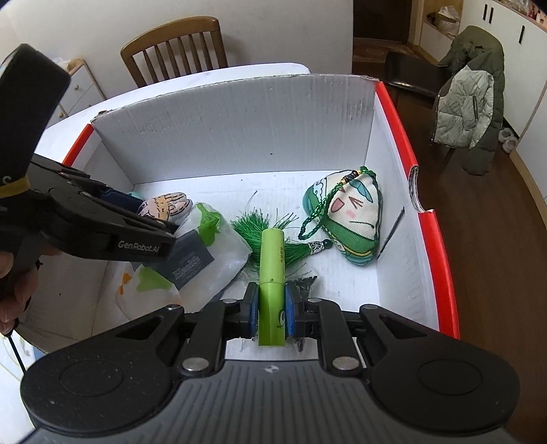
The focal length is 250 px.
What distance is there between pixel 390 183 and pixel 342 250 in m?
0.064

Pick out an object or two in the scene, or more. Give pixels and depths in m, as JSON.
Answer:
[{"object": "green-and-cream fabric sachet", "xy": [345, 225], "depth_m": 0.180}, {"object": "wooden chair", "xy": [185, 29], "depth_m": 0.726}, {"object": "thin dark stick", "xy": [391, 232], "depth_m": 0.161}, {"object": "white corrugated cardboard box", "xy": [239, 137], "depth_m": 0.225}, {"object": "lime-green tube", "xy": [271, 273], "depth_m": 0.143}]

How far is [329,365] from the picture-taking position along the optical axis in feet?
0.184

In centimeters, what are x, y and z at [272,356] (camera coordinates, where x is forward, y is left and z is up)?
(17.6, -0.1, -9.6)

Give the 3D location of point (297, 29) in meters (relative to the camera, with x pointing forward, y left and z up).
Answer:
(0.850, -0.114, 0.850)

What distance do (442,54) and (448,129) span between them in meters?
1.577

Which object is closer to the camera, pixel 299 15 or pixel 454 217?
pixel 299 15

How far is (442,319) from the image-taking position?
0.278 ft

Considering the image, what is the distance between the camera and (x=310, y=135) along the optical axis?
0.718 feet

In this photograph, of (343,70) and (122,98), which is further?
(343,70)

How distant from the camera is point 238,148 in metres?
0.238

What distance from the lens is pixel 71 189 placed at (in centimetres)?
12.0

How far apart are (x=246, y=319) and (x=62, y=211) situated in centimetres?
9.1

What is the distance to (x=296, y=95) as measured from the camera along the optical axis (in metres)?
0.184

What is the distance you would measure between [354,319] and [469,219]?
130.5cm

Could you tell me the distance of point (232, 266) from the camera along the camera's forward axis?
0.622ft

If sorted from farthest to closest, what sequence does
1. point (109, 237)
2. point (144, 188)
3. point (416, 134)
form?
point (416, 134), point (144, 188), point (109, 237)

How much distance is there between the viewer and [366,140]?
0.214 metres
